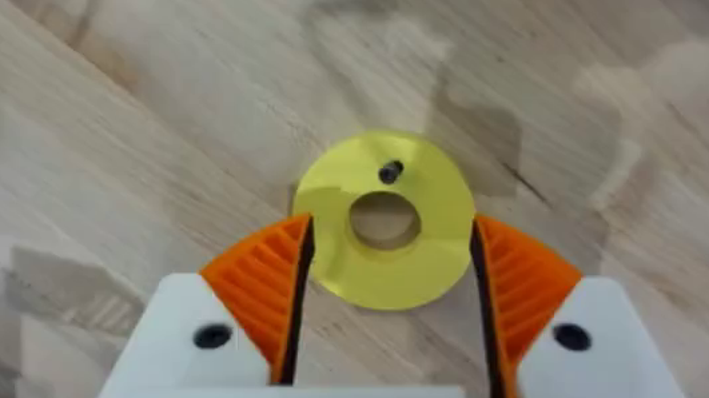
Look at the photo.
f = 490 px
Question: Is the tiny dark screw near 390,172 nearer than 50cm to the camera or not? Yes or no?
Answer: Yes

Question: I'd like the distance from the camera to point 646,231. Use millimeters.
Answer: 230mm

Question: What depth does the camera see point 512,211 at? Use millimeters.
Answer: 237mm

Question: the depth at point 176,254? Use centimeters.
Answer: 27cm

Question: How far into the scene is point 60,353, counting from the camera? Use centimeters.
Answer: 31cm

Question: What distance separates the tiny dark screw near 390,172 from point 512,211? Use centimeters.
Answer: 7cm

